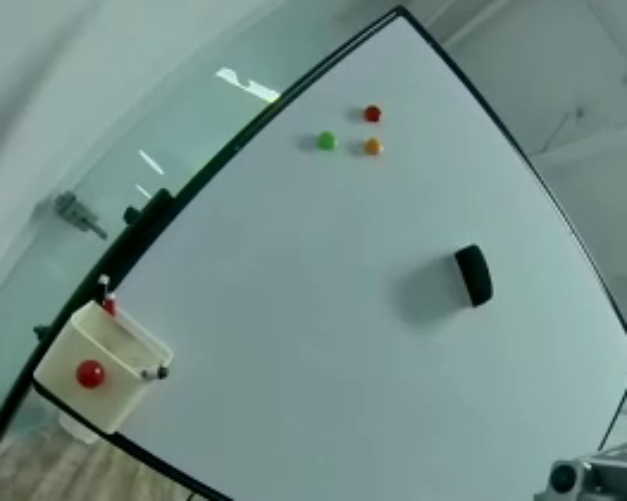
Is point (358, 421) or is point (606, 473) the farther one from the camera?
point (358, 421)
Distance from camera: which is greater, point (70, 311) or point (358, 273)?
point (358, 273)
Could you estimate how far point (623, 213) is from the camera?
about 207.3 cm
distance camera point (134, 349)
about 39.7 cm
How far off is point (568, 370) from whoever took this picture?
about 66.2 cm
